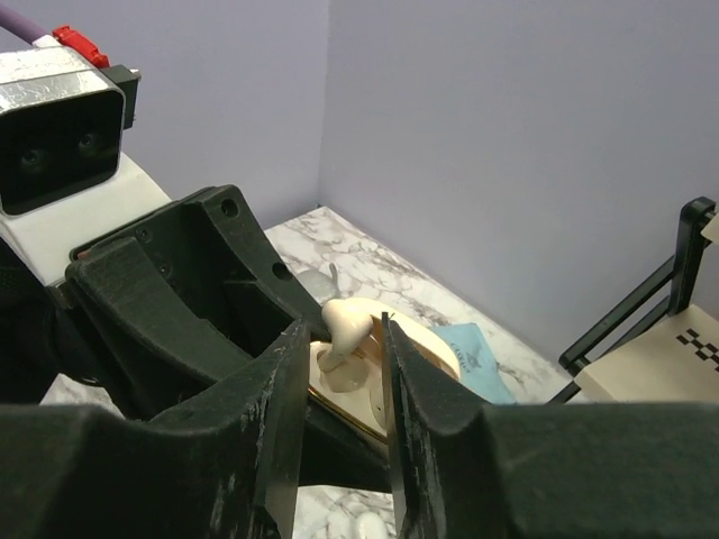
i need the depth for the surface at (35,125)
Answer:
~124 millimeters
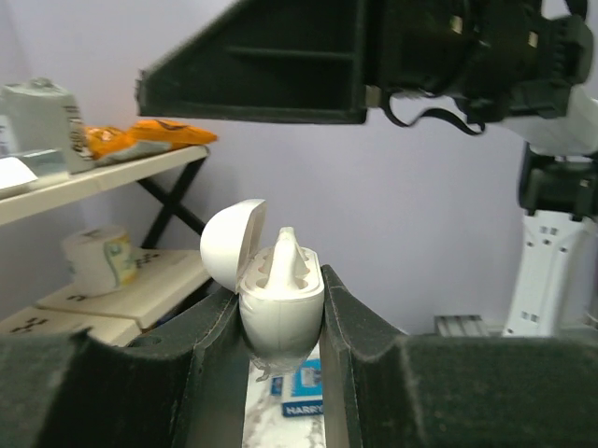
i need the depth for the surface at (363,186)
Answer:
~703 millimeters
